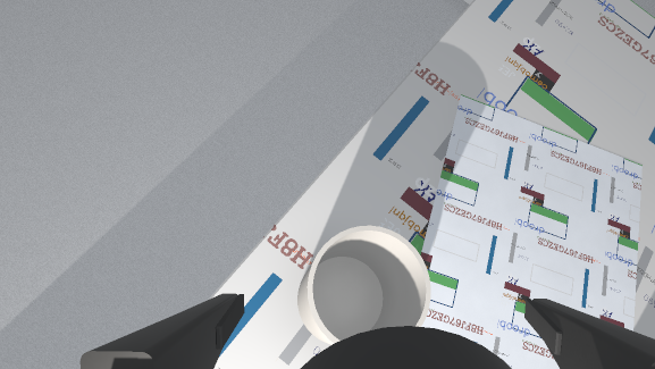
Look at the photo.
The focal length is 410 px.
Q: How far must I translate sideways so my jaws align with the sheet of paper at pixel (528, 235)?
(1) right 0.15 m (2) left 0.15 m
A: 1
Q: Which way, and how far, should the hand shift sideways to be centered on the spot at pixel (638, 323)?
(1) right 0.25 m (2) left 0.25 m
A: 1
Q: Estimate the vertical offset, in the tool frame, from the end-effector axis to the spot at pixel (514, 130).
(1) down 0.06 m (2) up 0.06 m
A: 2
